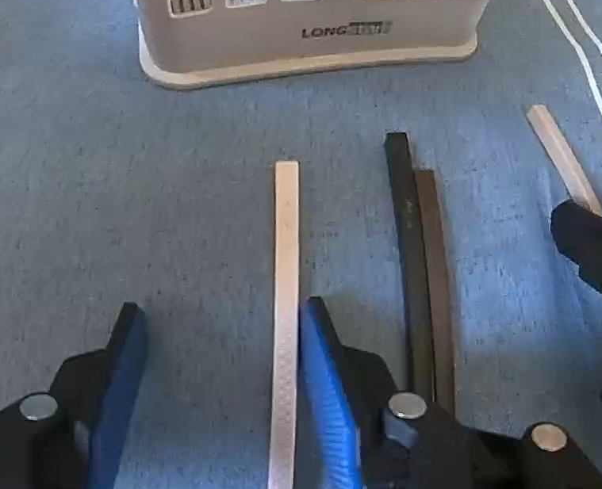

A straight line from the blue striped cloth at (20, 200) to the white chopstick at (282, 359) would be 4 inches long.
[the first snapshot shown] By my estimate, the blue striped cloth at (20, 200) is 5 inches from the camera.
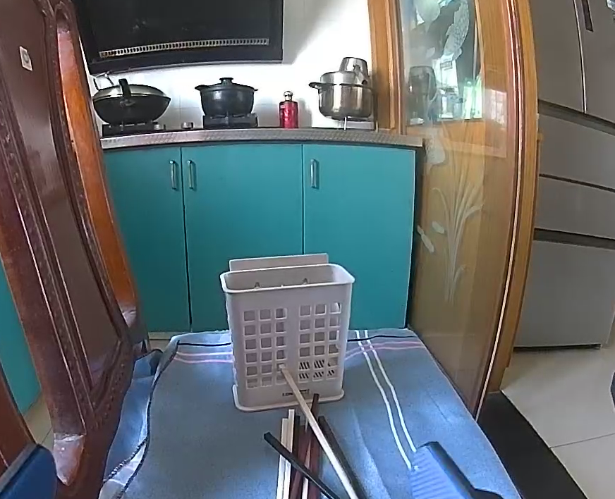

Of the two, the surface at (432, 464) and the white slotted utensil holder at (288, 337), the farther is the white slotted utensil holder at (288, 337).
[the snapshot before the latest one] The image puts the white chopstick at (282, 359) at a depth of 5 inches.
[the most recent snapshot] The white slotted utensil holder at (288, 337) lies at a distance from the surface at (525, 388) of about 50 inches.
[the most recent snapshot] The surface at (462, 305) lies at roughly 50 inches from the camera.
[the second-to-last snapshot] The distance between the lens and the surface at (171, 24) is 5 inches.
